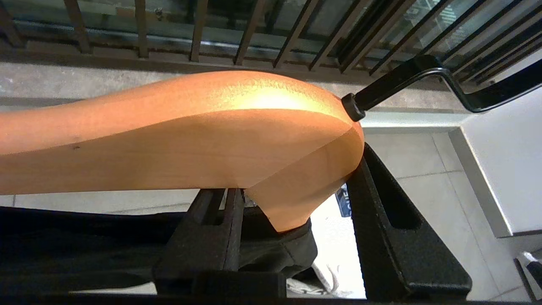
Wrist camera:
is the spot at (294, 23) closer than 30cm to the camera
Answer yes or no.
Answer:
No
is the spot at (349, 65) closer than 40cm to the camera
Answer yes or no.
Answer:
No
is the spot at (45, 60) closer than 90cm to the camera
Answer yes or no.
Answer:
Yes
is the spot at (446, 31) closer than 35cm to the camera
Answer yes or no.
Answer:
No
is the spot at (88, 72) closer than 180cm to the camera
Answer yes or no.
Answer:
Yes
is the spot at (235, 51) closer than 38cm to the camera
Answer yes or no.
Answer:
No
